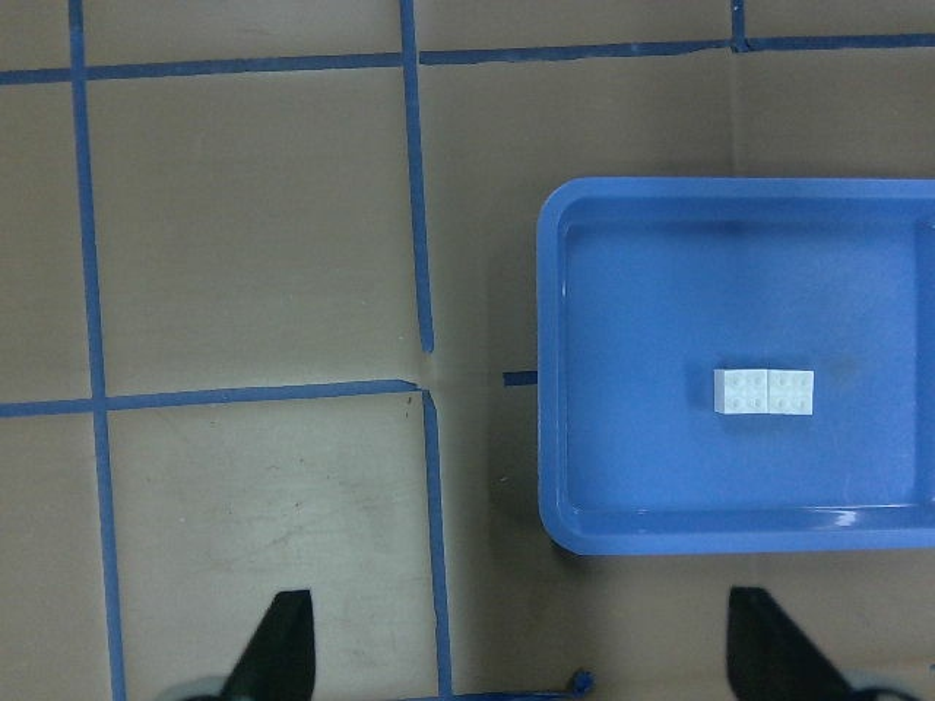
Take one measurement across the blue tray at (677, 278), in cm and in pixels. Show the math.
Actual size: about 26.4 cm
Opposite edges: (736, 178), (736, 551)
Size in the image = 551 - 178 = 373 px
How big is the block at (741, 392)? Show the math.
Actual size: about 3.7 cm
Opposite edges: (715, 392), (767, 392)
Size in the image = 767 - 715 = 52 px
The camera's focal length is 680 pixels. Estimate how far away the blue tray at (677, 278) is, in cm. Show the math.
Distance from the camera = focal length * actual size / size in the image = 680 * 26.4 / 373 = 48.1 cm
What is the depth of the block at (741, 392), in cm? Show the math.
Distance from the camera = focal length * actual size / size in the image = 680 * 3.7 / 52 = 48.4 cm
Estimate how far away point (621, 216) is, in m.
0.502
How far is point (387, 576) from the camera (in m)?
0.504
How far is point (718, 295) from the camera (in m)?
0.509
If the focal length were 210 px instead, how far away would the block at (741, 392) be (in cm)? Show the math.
Distance from the camera = focal length * actual size / size in the image = 210 * 3.7 / 52 = 14.9 cm
